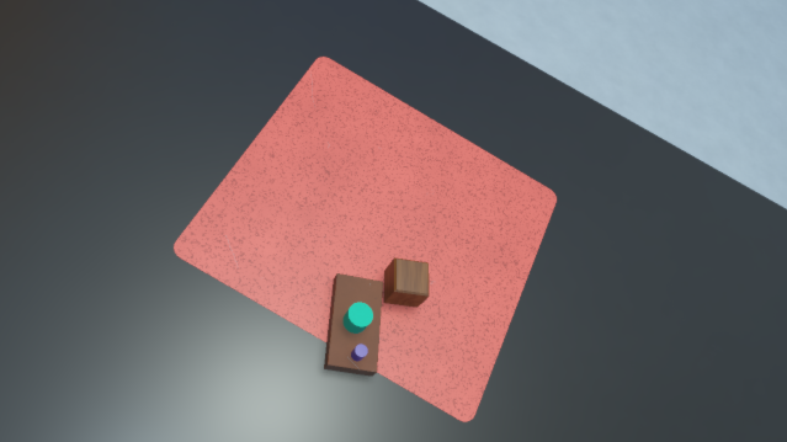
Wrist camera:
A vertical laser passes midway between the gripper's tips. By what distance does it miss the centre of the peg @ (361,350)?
approximately 14.5 cm

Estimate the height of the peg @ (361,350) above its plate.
approximately 1.2 cm

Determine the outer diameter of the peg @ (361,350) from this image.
approximately 1.0 cm

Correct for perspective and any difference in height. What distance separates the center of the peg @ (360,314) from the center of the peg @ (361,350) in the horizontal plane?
approximately 2.6 cm

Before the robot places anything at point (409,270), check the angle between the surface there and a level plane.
approximately 0 deg

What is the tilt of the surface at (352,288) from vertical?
approximately 90 deg

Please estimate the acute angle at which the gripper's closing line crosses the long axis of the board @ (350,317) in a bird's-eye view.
approximately 83 deg

